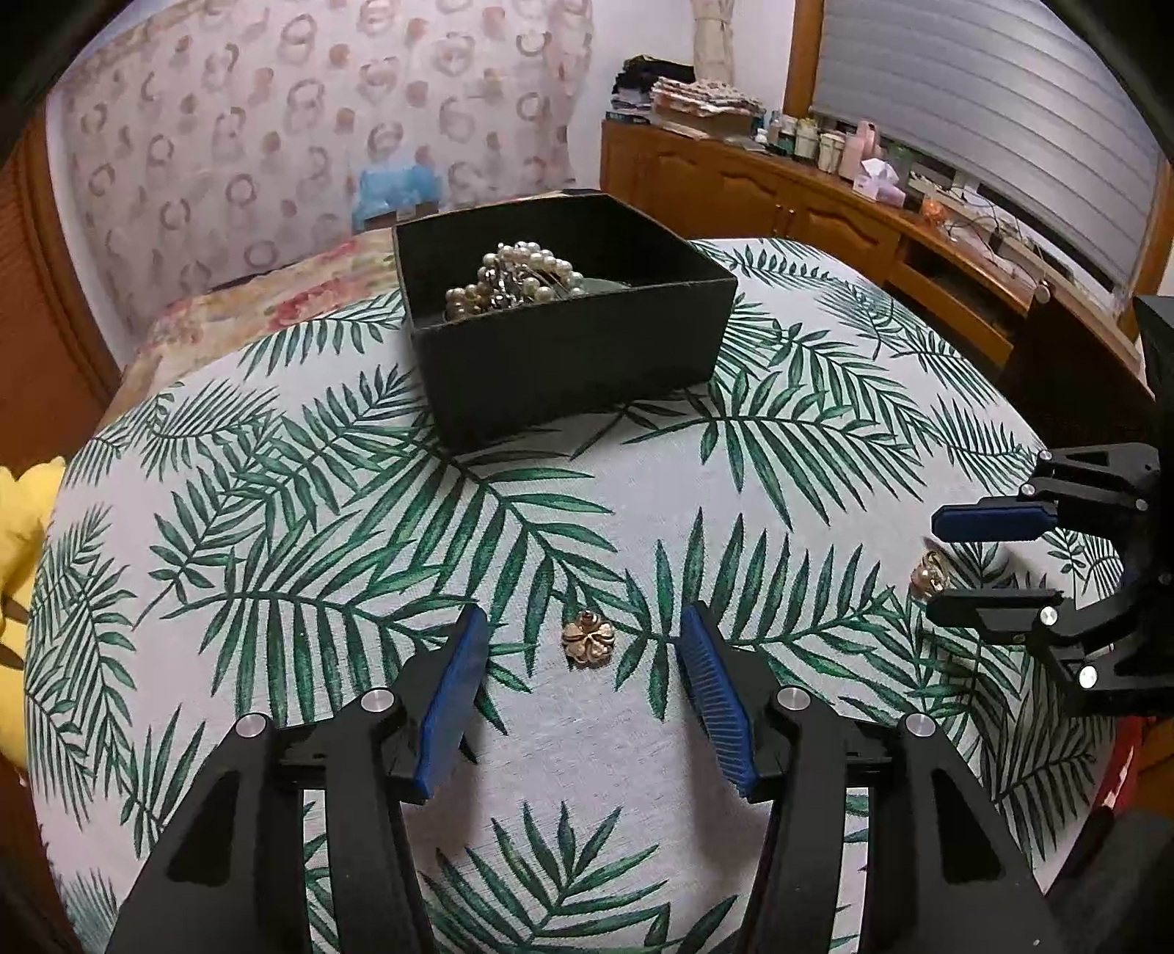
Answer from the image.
> How long would a straight line from the gold flower brooch @ (588, 641) to the palm-leaf cloth @ (734, 514) be?
1: 0.07 m
2: 0.11 m
1
> Farther one, the round table @ (221, 514) or the wooden sideboard @ (771, 191)?
1: the round table
2: the wooden sideboard
2
> I want to know how far the round table @ (221, 514) is from the wooden sideboard @ (771, 191).
1: 0.80 m
2: 0.41 m
3: 1.56 m
3
> Tell me how far into the scene the palm-leaf cloth @ (734, 514) sits, measured from the camera.
1: 0.10 m
2: 0.16 m
3: 0.06 m
2
> What is the distance between the camera and the gold flower brooch @ (588, 641)?
1: 0.07 m
2: 0.24 m
3: 0.43 m
4: 0.13 m
4
